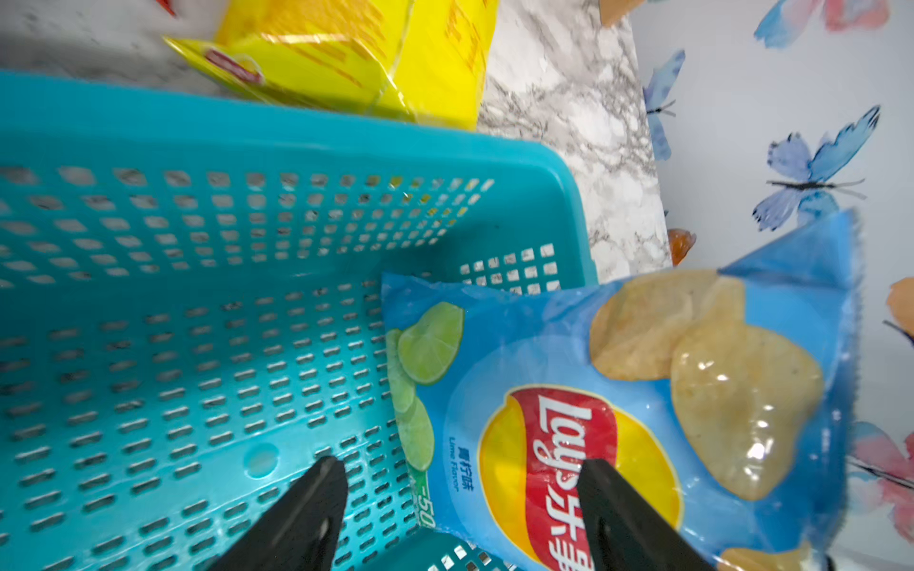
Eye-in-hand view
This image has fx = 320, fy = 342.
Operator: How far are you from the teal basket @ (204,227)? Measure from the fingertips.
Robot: 130 mm in a straight line.
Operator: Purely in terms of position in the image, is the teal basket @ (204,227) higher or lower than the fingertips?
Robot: In the image, the teal basket @ (204,227) appears higher than the fingertips.
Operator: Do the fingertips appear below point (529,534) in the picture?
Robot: No.
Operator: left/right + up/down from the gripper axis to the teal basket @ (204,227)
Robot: It's 102 mm left and 52 mm up.
